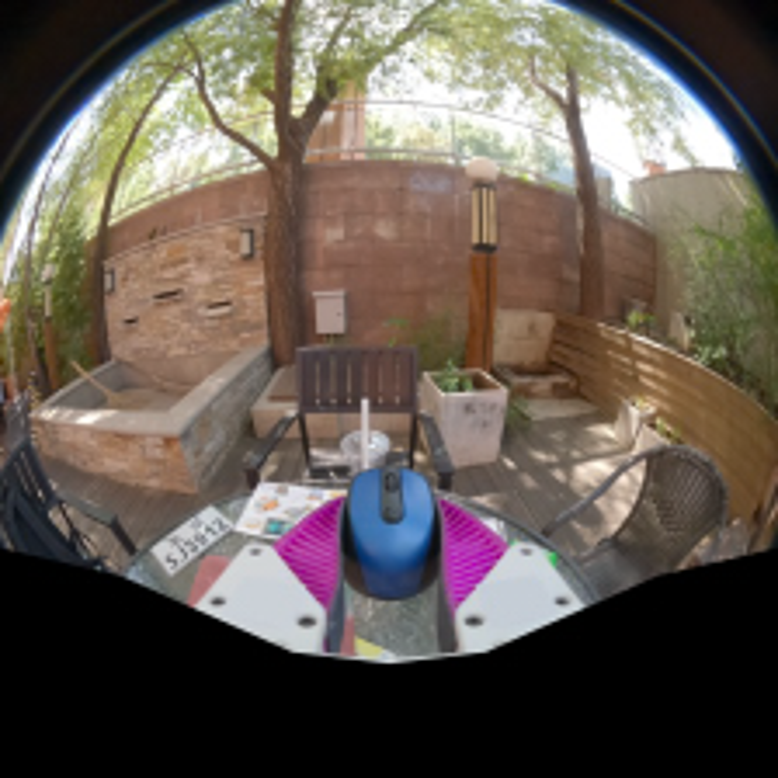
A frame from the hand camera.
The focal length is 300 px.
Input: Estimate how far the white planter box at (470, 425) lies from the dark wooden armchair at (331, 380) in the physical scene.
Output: 92.3 centimeters
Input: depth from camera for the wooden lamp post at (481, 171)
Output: 168.6 centimeters
